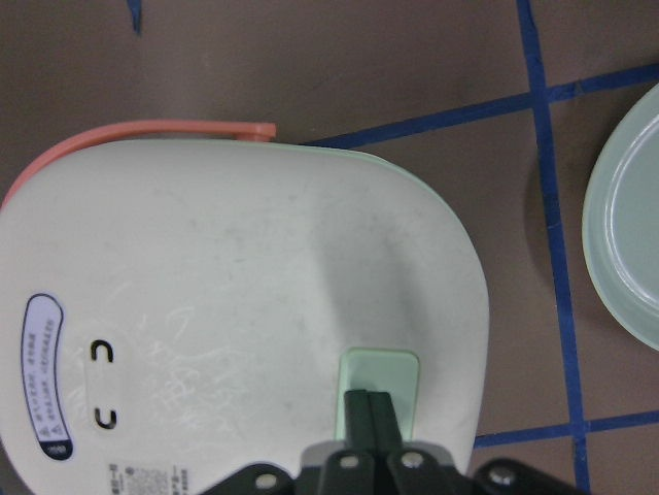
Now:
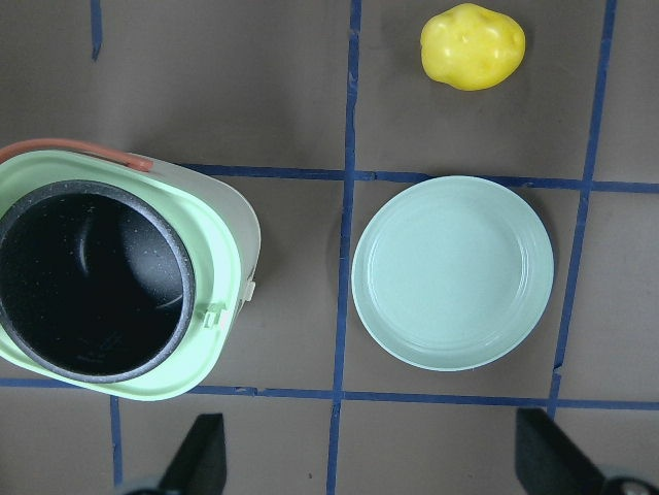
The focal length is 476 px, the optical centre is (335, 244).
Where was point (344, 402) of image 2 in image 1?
[591, 437]
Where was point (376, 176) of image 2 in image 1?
[582, 88]
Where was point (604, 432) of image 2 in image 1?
out of view
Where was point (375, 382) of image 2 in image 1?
[633, 397]
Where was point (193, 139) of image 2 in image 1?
[296, 107]
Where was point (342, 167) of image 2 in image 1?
[526, 88]
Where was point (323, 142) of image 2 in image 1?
[490, 58]
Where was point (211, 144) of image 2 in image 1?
[324, 108]
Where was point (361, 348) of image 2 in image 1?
[604, 352]
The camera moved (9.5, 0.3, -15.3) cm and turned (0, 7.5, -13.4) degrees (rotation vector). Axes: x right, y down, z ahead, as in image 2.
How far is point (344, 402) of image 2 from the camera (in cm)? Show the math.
In image 1: (591, 437)
Lens distortion: small
Corrected for the turn = (591, 437) rotated by (0, -7.5, 13.4) degrees = (468, 471)
Parallax in x = 468 - 344 = 124 px
Pixels from centre = 468 - 335 = 133 px
Depth = (focal length * move right - pixels from centre * move ahead) / parallax = (476 * 9.5 - 133 * (-15.3)) / 124 = (4522 - (-2034.9)) / 124 = 6556.9 / 124 = 52.9 cm
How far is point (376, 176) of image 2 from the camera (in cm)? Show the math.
In image 1: (582, 88)
Lens distortion: small
Corrected for the turn = (582, 88) rotated by (0, -7.5, 13.4) degrees = (535, 148)
Parallax in x = 535 - 376 = 159 px
Pixels from centre = 535 - 335 = 200 px
Depth = (focal length * move right - pixels from centre * move ahead) / parallax = (476 * 9.5 - 200 * (-15.3)) / 159 = (4522 - (-3060)) / 159 = 7582 / 159 = 47.7 cm
